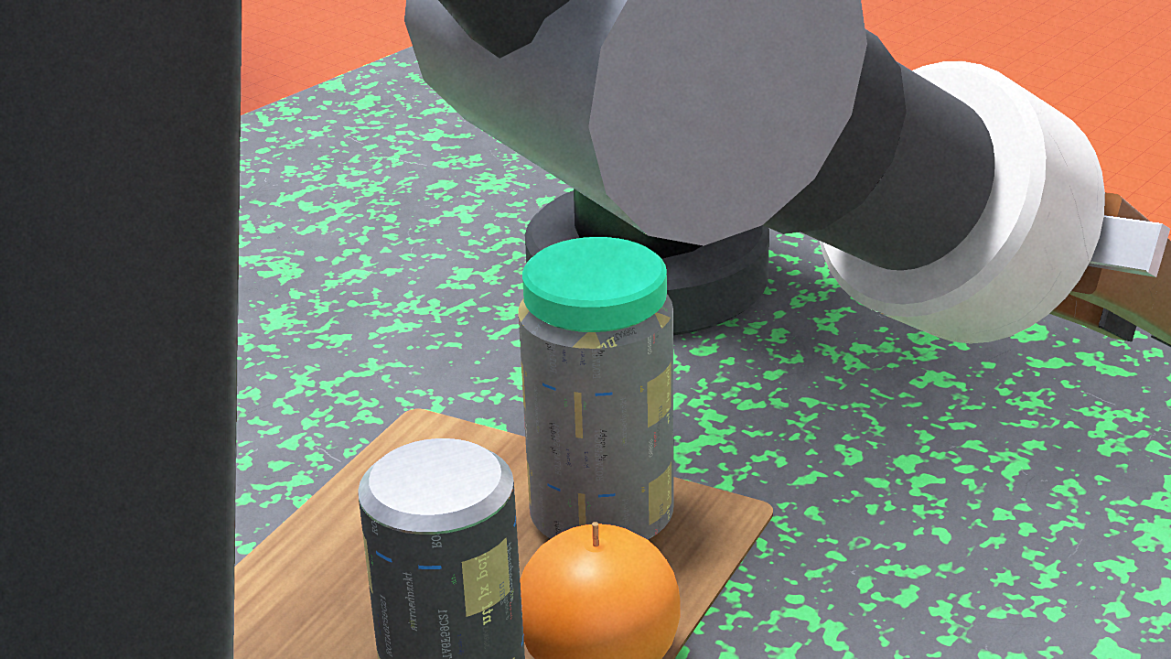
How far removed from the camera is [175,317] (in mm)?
318

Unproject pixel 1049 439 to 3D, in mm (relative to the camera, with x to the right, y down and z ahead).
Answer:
(227, 54, 810)

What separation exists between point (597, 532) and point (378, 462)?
11.0 cm

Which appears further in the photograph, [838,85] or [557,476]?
[557,476]

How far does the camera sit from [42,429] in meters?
0.32

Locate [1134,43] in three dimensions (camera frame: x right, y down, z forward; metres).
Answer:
(1.081, -0.563, 3.254)

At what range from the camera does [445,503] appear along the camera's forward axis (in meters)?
0.55

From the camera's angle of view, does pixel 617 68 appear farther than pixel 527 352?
No

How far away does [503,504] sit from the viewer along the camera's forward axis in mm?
554

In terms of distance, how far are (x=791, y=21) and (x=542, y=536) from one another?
441 mm

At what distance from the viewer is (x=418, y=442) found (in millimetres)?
580

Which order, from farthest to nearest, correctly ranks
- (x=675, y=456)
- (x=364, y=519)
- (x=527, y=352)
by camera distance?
(x=675, y=456) > (x=527, y=352) > (x=364, y=519)

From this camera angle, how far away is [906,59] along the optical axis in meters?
3.21

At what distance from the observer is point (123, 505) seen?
32.9 centimetres

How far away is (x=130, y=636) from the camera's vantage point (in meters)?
0.34

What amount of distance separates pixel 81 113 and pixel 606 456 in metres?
0.43

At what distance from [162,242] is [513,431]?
52.7 cm
